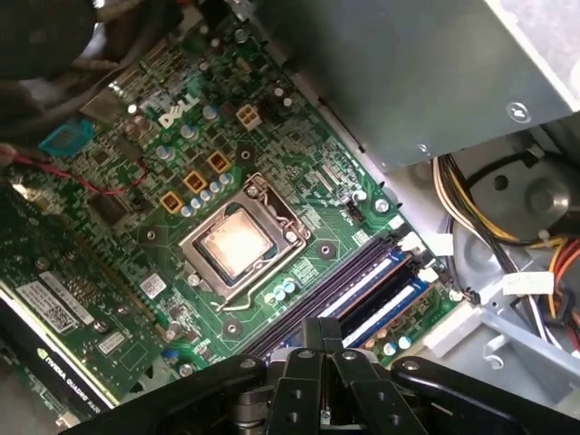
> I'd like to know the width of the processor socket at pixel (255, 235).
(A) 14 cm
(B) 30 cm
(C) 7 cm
C
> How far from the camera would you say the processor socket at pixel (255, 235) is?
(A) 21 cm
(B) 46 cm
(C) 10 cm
A
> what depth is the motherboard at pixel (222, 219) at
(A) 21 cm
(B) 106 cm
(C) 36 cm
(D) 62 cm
A
